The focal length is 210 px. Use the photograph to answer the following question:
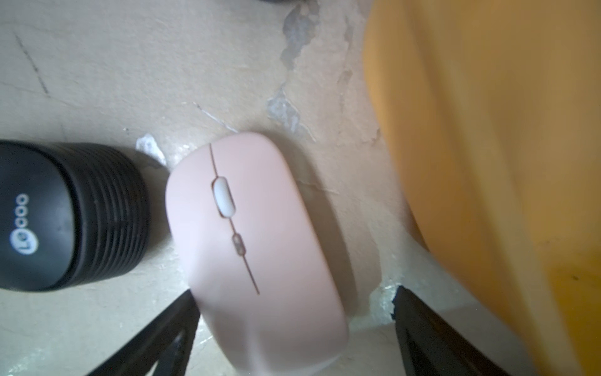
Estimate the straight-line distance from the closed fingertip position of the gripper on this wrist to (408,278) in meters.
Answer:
0.060

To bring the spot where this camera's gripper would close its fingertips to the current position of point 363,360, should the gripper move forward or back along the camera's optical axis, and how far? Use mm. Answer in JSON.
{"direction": "forward", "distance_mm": 18}

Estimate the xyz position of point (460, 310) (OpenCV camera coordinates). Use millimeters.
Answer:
(87, 62, 112)

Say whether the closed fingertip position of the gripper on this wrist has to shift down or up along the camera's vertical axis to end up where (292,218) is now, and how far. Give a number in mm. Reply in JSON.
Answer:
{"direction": "up", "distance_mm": 39}

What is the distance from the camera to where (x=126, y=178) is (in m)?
0.090

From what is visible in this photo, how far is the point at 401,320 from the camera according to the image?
3.63 inches

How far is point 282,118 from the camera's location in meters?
0.104

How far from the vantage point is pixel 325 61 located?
0.102 metres

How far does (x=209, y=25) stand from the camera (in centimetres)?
10.1

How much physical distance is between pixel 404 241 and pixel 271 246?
0.231ft

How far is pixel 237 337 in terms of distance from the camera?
0.084m

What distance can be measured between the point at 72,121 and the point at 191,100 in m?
0.060

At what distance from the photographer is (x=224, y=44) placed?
101 mm

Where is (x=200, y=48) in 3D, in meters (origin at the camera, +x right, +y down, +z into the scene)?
(-0.047, -0.062, 0.101)

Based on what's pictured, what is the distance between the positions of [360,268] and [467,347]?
0.050 meters

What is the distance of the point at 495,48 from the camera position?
0.101m

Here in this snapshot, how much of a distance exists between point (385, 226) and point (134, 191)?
119 mm

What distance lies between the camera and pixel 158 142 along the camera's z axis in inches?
4.11

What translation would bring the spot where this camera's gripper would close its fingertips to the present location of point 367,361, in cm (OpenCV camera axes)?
(3.7, 3.7, 1.8)

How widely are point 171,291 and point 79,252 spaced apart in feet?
0.144

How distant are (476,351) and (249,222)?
0.269 feet

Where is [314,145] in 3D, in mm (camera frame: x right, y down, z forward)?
(9, -19, 105)
